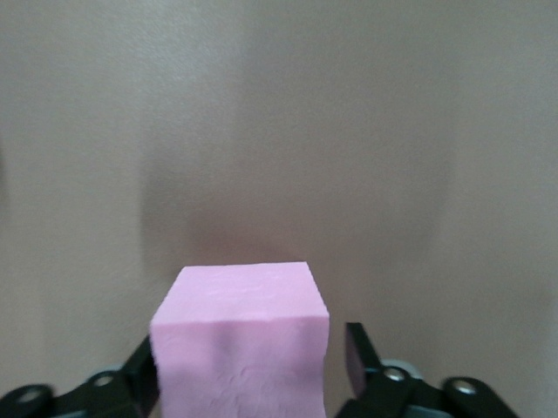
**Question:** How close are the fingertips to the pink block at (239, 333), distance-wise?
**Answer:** 2.1 inches

